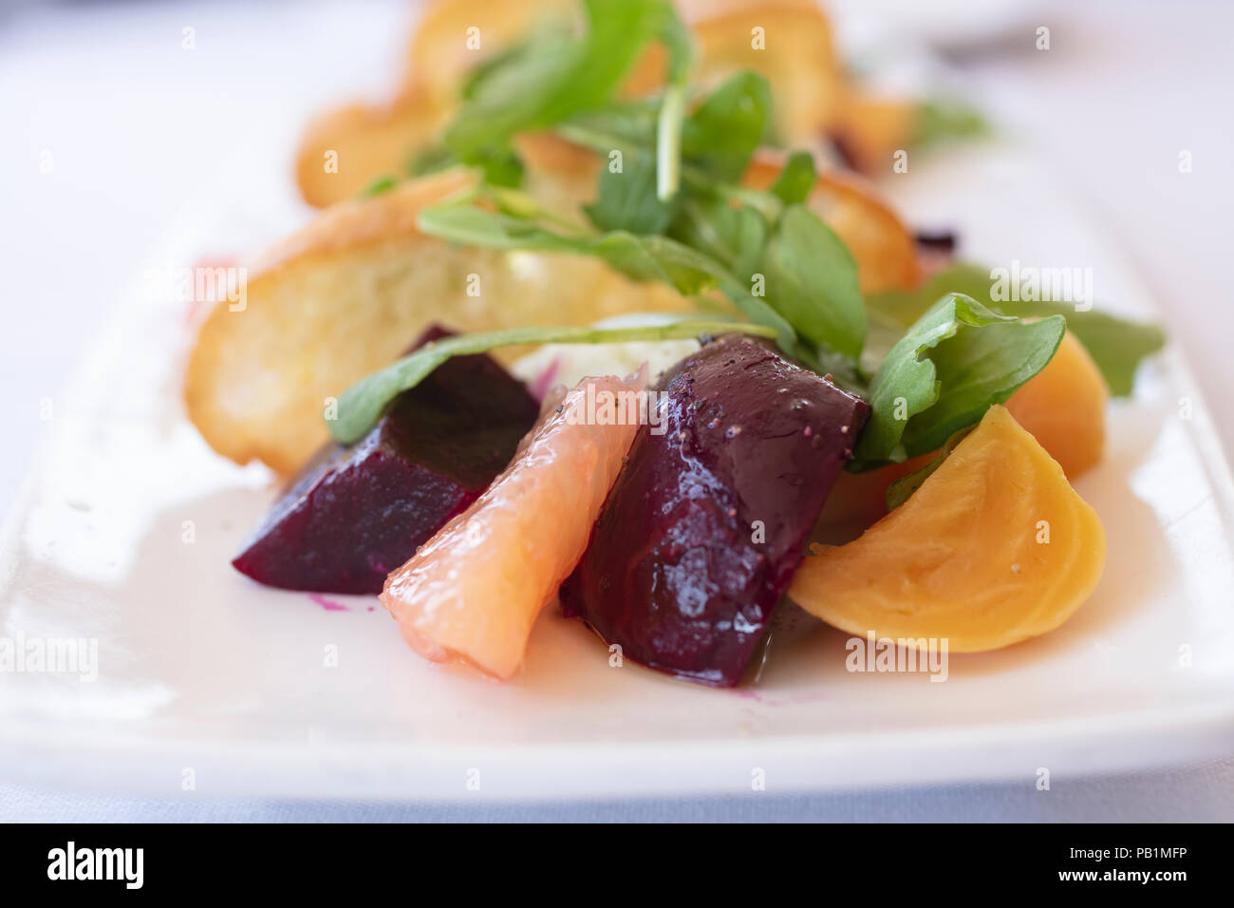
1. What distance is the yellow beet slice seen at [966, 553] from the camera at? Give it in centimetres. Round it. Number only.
23
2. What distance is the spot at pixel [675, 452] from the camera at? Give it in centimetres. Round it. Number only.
23
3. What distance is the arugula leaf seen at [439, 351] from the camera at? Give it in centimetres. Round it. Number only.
25
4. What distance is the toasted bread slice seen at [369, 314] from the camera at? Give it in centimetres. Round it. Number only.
30
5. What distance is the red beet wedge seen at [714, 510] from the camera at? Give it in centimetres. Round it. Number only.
22
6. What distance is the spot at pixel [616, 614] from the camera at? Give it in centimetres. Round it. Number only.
23
